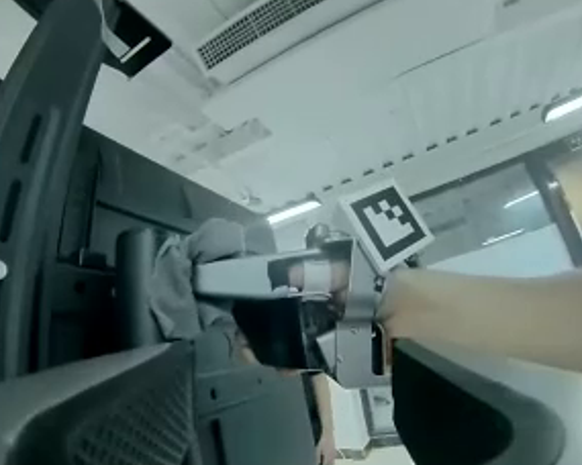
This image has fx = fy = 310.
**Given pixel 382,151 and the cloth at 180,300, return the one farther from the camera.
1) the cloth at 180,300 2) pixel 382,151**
2

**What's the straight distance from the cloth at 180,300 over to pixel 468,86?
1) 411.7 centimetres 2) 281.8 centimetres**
2

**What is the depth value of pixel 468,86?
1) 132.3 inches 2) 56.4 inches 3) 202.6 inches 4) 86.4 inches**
4

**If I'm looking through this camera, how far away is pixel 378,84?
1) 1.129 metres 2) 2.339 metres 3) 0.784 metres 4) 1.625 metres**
4

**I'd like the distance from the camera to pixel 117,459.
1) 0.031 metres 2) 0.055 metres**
2

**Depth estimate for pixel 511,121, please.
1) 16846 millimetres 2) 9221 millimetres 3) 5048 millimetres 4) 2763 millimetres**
4

